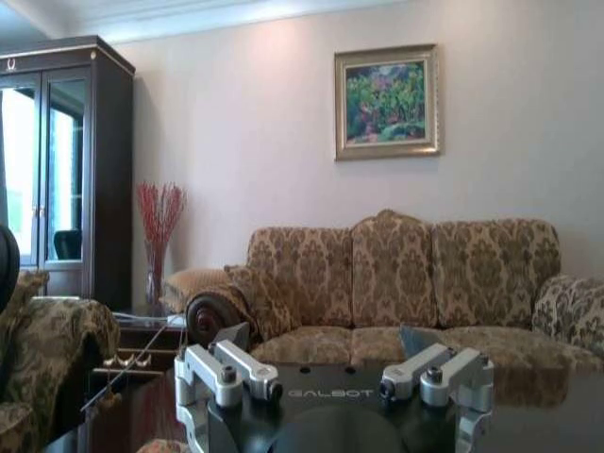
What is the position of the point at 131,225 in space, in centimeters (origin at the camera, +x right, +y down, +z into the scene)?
(-150.5, -4.3, 264.3)

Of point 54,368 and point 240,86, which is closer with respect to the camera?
point 54,368

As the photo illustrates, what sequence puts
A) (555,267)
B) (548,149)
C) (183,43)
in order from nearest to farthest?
(555,267)
(548,149)
(183,43)

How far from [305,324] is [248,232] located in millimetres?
807

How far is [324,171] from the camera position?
243.0 centimetres

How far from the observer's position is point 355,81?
7.880ft

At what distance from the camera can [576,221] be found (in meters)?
2.138

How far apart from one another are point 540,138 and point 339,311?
1.746 m

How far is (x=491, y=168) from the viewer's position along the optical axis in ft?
7.362

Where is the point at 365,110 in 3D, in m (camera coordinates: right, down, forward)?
(0.474, -0.708, 2.392)

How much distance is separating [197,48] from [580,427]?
292.4 cm

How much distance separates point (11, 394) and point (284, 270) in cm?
138.6

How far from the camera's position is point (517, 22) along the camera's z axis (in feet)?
7.410

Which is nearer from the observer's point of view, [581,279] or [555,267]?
[581,279]

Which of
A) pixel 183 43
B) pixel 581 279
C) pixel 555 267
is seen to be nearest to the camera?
pixel 581 279

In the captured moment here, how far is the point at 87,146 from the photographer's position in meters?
2.273

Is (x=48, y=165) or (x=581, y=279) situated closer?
(x=581, y=279)

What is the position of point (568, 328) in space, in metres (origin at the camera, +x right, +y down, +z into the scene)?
(1.313, 0.364, 1.512)

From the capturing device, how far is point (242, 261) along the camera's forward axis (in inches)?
97.76

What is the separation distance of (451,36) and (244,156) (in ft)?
5.766

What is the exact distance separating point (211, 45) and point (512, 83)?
240.0 cm

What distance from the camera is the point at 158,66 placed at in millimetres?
2694

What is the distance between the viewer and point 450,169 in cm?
228.7
